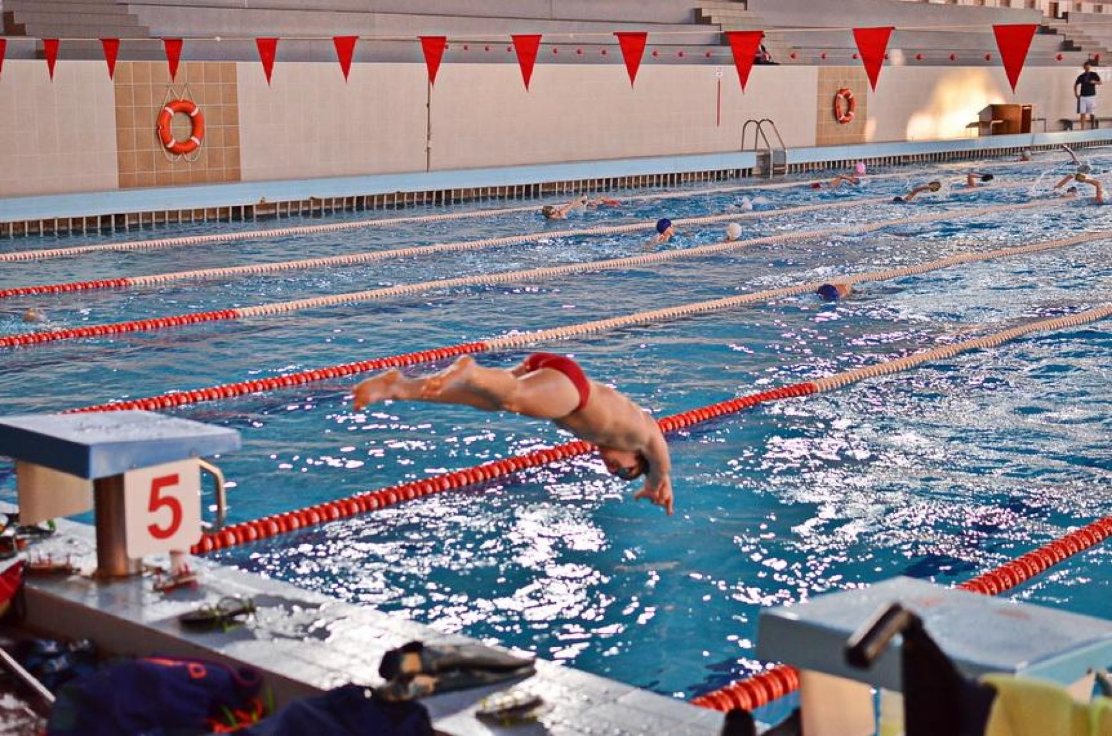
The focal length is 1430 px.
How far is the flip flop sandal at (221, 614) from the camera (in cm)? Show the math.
Endpoints: (183, 629), (254, 602)
True span ≈ 17.1 cm
Span in pixels = √((254 - 183)² + (629 - 602)²) = 76 px
Distance = focal length · true span / span in pixels = 1430 · 17.1 / 76 = 321.8 cm
